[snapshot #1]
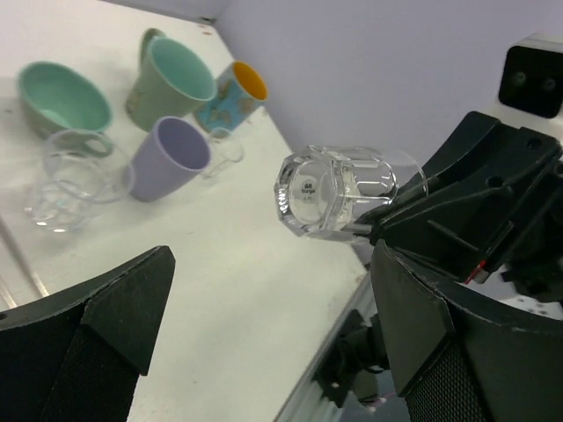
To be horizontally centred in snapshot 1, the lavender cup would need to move right.
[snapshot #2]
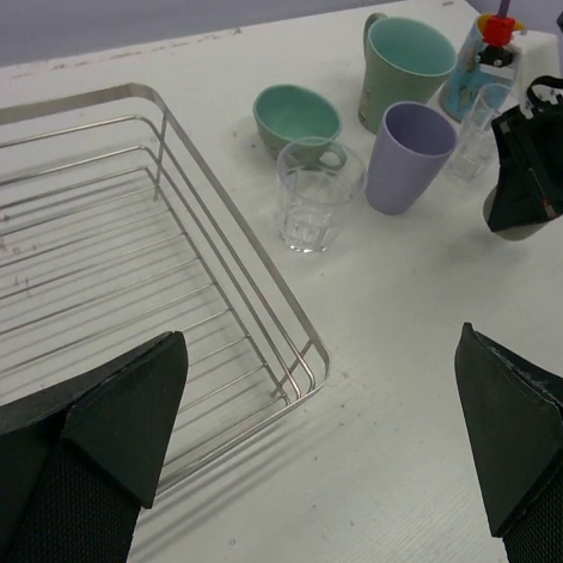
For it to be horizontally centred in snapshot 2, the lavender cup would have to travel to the left.
